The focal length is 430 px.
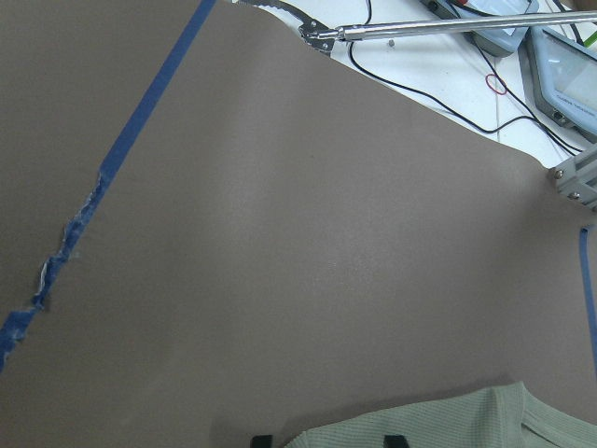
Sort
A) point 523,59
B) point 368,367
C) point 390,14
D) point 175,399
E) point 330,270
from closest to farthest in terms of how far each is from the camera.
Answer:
point 175,399 < point 368,367 < point 330,270 < point 390,14 < point 523,59

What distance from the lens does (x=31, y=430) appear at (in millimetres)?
191

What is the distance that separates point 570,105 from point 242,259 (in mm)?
664

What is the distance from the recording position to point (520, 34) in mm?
728

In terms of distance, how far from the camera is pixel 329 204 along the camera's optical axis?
0.313m

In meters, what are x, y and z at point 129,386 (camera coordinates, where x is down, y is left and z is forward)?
(0.079, 0.084, 0.214)

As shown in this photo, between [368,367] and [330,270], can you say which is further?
[330,270]

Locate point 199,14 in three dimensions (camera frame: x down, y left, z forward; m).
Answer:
(-0.170, 0.080, 0.347)

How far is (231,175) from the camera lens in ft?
0.960

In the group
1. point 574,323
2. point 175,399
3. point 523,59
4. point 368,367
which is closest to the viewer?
point 175,399

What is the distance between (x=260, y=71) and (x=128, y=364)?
0.238 meters

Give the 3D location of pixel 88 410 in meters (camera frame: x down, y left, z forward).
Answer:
(0.086, 0.099, 0.203)

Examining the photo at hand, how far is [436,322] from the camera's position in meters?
0.304

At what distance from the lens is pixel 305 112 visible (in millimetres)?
345

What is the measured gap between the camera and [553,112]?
69.4 cm

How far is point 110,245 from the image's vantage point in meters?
0.241

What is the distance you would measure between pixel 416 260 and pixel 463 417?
0.108m

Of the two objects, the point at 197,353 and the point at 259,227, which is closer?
the point at 197,353

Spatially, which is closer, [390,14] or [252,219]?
[252,219]

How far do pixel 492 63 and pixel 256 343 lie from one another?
26.32 inches

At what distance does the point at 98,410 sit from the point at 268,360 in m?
0.089

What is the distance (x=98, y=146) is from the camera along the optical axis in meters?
0.265

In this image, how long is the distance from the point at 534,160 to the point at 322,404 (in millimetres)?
333
